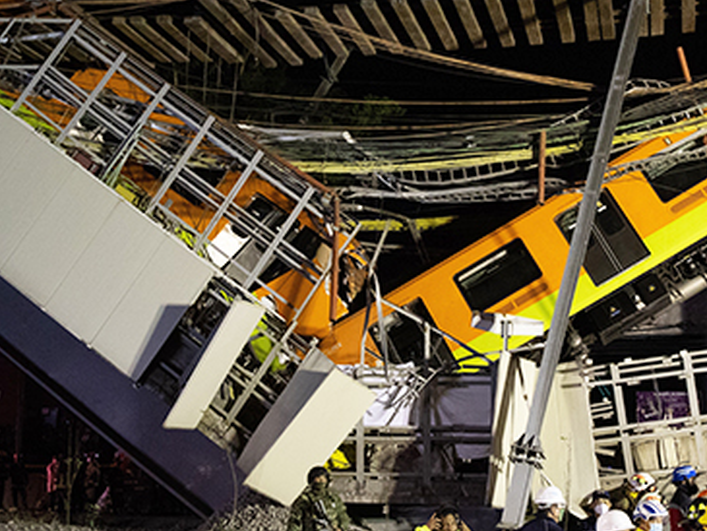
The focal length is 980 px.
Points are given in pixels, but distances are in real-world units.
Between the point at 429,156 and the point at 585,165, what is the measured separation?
2434mm

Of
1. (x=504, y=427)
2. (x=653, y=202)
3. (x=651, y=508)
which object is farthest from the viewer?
(x=653, y=202)

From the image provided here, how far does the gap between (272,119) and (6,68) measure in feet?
14.8

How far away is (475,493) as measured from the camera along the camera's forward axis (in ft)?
39.0

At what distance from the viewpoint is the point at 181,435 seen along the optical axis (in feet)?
41.3

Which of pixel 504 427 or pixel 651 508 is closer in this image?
pixel 651 508

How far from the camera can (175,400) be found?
1169 cm

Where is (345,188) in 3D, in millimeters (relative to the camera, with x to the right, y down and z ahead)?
(-95, -981, 12656)

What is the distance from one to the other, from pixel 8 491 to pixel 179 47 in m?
9.25

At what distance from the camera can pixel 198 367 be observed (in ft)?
35.3

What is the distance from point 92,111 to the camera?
39.1 feet

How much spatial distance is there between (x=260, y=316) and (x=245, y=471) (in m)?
1.91

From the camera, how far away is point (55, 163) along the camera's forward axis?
1160 cm

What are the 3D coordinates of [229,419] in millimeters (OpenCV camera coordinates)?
(-1444, 1803, 11600)

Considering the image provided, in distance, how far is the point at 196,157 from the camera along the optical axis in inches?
494

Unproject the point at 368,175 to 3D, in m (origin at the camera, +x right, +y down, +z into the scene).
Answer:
(0.21, -1.20, 13.16)

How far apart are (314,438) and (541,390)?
114 inches

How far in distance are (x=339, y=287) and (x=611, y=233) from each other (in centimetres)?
365

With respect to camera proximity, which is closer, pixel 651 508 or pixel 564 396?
pixel 651 508

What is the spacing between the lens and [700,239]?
42.4 feet

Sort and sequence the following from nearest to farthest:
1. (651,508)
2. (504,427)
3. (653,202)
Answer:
(651,508) < (504,427) < (653,202)

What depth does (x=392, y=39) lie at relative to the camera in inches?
515

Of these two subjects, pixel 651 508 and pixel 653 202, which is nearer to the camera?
pixel 651 508
